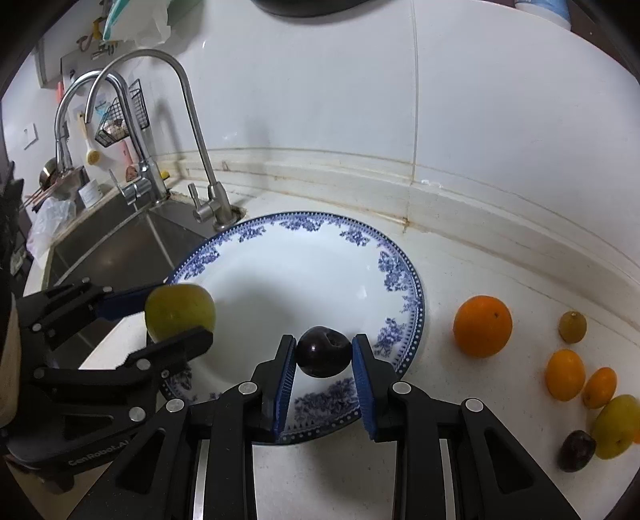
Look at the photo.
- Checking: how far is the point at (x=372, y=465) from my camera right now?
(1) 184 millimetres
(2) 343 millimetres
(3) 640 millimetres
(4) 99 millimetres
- (4) 99 millimetres
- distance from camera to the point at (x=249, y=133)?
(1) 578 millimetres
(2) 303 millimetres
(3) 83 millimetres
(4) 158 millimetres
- (2) 303 millimetres
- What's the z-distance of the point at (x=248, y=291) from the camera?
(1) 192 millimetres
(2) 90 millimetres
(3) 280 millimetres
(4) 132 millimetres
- (1) 192 millimetres
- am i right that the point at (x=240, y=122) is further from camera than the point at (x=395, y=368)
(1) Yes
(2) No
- (1) Yes
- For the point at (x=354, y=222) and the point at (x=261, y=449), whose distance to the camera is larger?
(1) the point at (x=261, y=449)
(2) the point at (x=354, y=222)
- (2) the point at (x=354, y=222)
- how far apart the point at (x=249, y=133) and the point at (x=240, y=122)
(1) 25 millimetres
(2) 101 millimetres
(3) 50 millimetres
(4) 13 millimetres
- (1) 25 millimetres
